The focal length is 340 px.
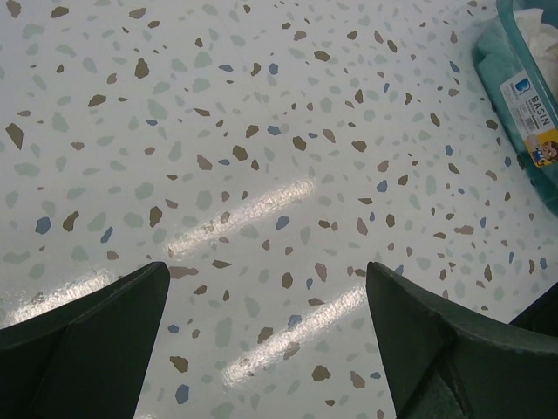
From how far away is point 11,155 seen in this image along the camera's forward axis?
0.309 meters

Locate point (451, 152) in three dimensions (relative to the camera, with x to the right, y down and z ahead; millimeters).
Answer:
(223, -80, 451)

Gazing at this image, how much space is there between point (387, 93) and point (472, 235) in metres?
0.213

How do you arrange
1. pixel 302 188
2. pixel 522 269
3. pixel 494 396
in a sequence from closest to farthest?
pixel 494 396
pixel 302 188
pixel 522 269

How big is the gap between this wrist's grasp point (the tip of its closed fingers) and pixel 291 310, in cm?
21.0

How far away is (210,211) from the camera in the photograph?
0.346 meters

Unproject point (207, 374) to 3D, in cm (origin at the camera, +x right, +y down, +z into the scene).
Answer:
(-7.0, 14.9, 31.0)

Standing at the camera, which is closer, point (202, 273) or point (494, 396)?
point (494, 396)

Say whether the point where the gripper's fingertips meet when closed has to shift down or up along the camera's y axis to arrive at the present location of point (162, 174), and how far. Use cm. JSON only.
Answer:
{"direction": "up", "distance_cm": 6.3}

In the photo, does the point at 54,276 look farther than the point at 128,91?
No

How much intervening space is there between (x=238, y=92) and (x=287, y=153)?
0.089 metres

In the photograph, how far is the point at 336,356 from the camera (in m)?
0.345

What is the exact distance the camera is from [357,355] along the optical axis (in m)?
0.351

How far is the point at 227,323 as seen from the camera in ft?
1.066

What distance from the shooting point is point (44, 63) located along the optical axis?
13.24 inches

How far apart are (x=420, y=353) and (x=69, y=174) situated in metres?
0.339

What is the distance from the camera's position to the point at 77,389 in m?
0.082

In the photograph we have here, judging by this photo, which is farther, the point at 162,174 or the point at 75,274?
the point at 162,174

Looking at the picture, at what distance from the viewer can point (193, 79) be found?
37.6 centimetres

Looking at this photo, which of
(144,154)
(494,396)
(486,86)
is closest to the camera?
(494,396)

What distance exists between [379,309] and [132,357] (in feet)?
0.292

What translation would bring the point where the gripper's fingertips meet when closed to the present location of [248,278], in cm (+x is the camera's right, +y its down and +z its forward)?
(-2.8, 4.1, 19.2)

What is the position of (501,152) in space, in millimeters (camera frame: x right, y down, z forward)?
(307, -85, 476)

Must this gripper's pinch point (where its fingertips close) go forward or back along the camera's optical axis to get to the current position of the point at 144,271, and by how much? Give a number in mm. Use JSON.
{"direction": "back", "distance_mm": 21}

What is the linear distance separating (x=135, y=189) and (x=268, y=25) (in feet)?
0.853

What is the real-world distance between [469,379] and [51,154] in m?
0.370

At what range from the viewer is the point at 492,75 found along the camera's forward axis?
469 millimetres
